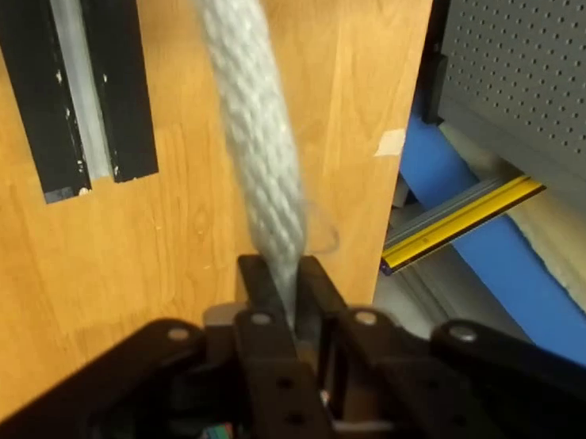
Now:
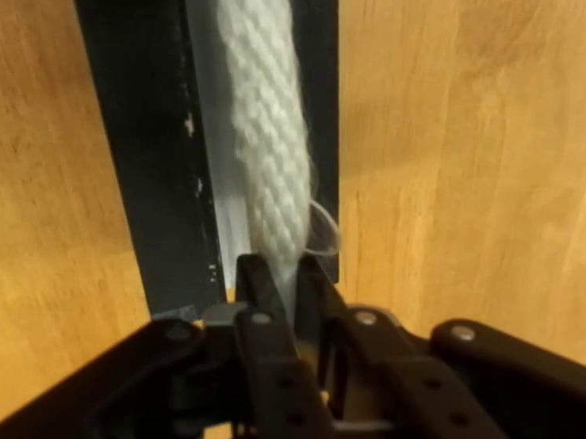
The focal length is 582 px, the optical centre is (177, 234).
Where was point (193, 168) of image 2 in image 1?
[63, 101]
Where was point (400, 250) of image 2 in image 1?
[213, 162]
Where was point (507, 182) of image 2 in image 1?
hidden
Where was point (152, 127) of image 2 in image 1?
[38, 81]
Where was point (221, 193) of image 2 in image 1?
[82, 119]
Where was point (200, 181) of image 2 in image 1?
[68, 110]
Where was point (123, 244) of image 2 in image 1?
[26, 158]
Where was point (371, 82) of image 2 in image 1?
[180, 51]
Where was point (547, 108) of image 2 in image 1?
[295, 67]
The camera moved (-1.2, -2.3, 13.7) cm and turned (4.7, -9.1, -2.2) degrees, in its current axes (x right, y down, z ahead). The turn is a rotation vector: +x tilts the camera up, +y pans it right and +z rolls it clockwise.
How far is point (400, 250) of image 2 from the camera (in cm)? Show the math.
Same point in image 1: (213, 162)
Lens distortion: small
Corrected for the turn = (213, 162) rotated by (-4.7, 9.1, 2.2) degrees = (309, 212)
Parallax in x = 309 − 400 = -91 px
Pixels from centre = 309 − 177 = 132 px
Depth = (focal length × move right − pixels from centre × move ahead) / parallax = (582 × (-1.2) − 132 × 13.7) / (-91) = (-698.4 − 1808.4) / (-91) = -2506.8 / (-91) = 27.5 cm
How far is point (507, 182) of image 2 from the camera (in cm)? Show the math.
Same point in image 1: hidden, so can't triangulate
Depth by eye ≈ 26.7 cm
